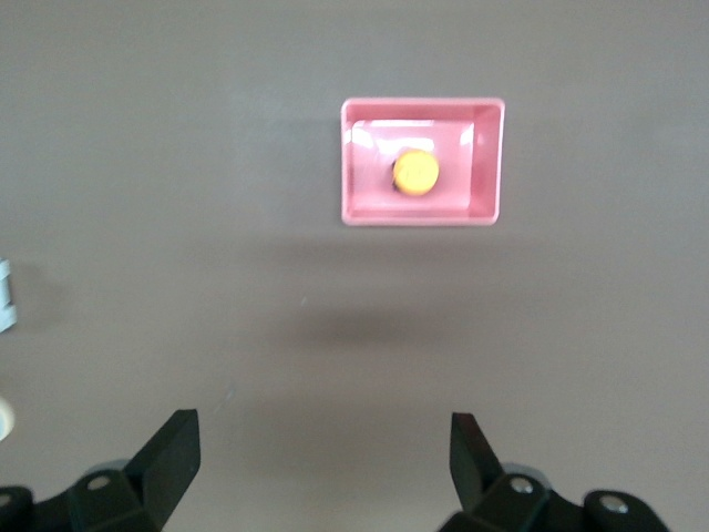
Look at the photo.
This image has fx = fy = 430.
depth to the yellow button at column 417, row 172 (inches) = 14.6
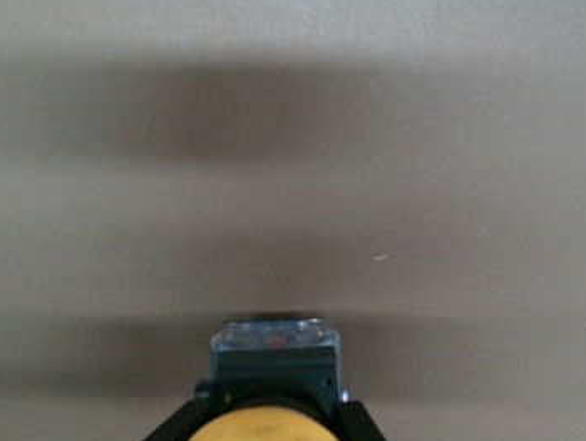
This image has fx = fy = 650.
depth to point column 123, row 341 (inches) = 8.4
